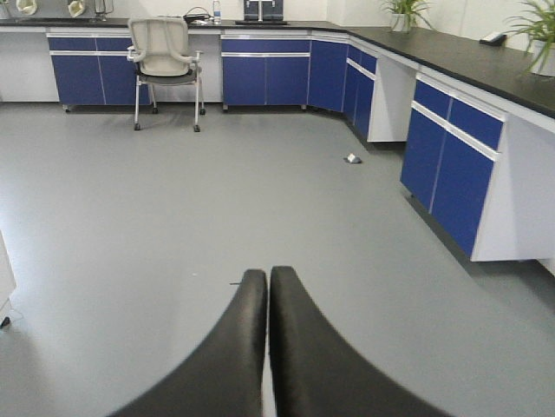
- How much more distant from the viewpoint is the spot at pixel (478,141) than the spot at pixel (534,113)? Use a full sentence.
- In this image, the spot at pixel (478,141) is behind the spot at pixel (534,113) by roughly 1.1 feet.
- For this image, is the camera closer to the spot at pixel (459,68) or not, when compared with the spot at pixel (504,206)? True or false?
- False
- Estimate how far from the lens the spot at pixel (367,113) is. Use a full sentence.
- The camera is separated from the spot at pixel (367,113) by 10.0 feet.
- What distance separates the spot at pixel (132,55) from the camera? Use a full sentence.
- The z-distance from the camera to the spot at pixel (132,55) is 10.7 feet.
